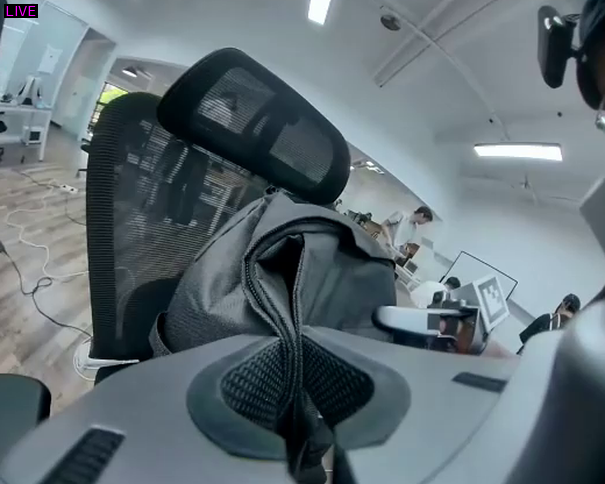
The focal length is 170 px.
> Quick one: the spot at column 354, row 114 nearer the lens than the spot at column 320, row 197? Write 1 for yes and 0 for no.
0
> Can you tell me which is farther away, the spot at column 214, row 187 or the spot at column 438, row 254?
the spot at column 438, row 254
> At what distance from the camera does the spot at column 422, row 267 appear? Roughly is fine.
3.5 m
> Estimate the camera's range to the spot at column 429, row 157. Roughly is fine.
3.0 m
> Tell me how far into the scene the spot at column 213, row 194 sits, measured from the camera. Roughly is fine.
0.3 m
